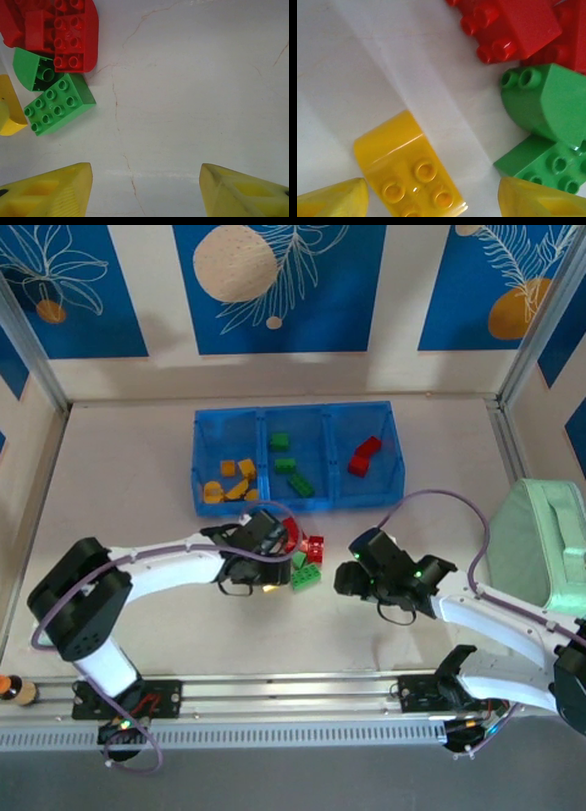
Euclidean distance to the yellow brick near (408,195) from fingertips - 1.3 cm
